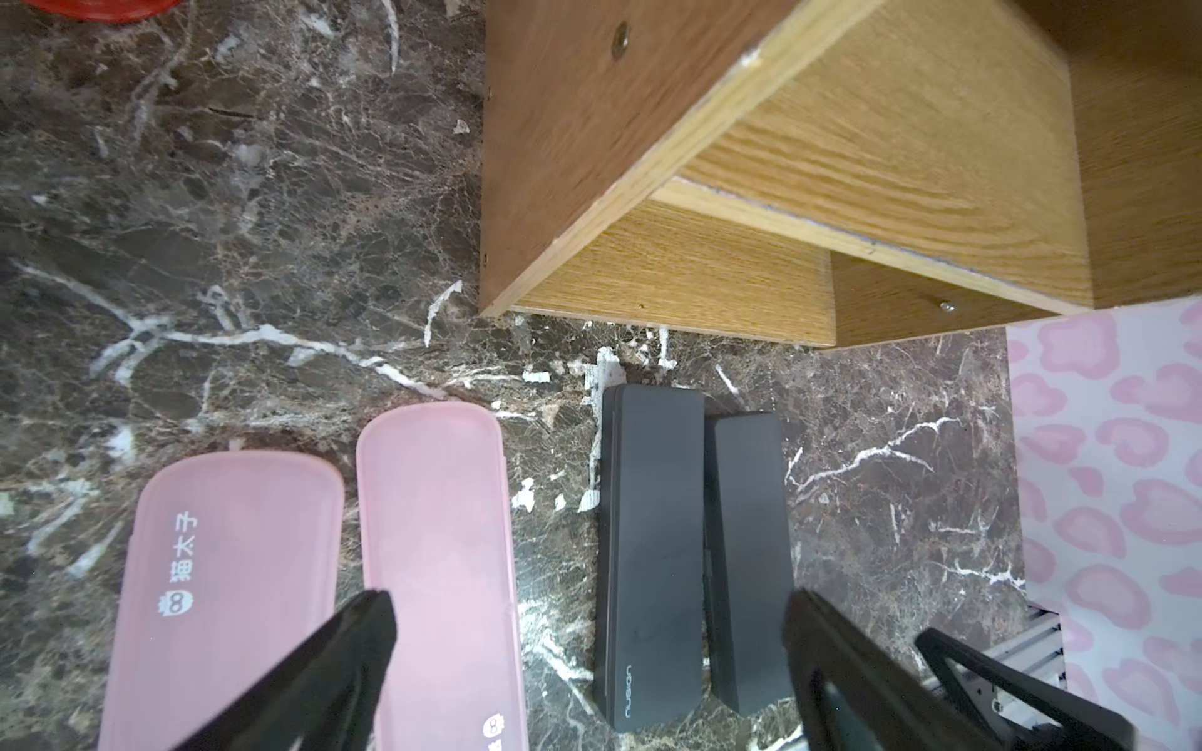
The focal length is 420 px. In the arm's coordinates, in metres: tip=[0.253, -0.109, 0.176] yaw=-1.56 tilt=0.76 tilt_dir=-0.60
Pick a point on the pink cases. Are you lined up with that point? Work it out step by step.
Pink cases: pixel (442, 519)
Spot straight below the gripper: (454, 510)
Offset right in the picture ≈ -0.005 m
Offset up in the picture ≈ -0.004 m
Picture right, in the arm's axes = (cos(yaw), sin(yaw)) = (cos(-1.56), sin(-1.56)) = (0.011, -1.000)
Picture up, in the arm's axes = (-sin(yaw), cos(yaw)) = (1.000, 0.011)
Move = offset right · picture right + offset up · picture up = -0.005 · (0.011, -1.000) + (-0.004) · (1.000, 0.011) = (-0.004, 0.005) m
Goal = tip + move = (0.253, -0.109) + (-0.004, 0.005) = (0.249, -0.104) m
Length of the move = √((-0.004)² + 0.005²) = 0.006 m
Lined up (within 0.02 m)? 0.006 < 0.02, so yes
